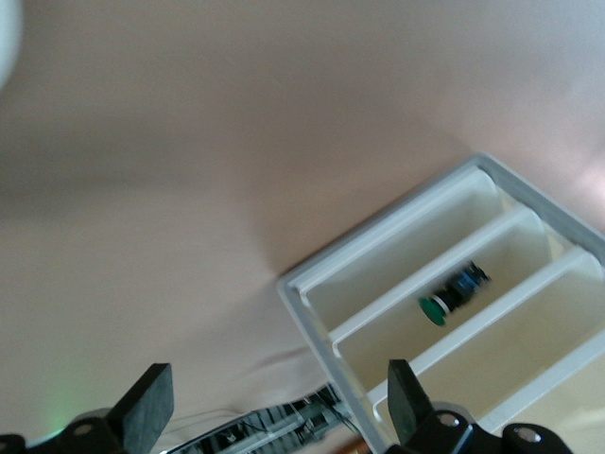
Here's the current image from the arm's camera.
<question>Work out how far the green-capped button seen at [446, 299] is from the camera's viewpoint. (Unit: millimetres)</question>
<answer>404 millimetres, roughly.</answer>
<question>Range to the spot at [77, 107] (millimetres)?</question>
<answer>203 millimetres, roughly.</answer>
<question>Give the 3D distance separating the spot at [37, 116] and the green-capped button seen at [446, 299]. (Unit: millimetres)</question>
<answer>Around 391 millimetres, point to point.</answer>
<question>Can you tell how far the spot at [289, 298] is from the camera (millimetres)?</question>
<answer>About 397 millimetres.</answer>
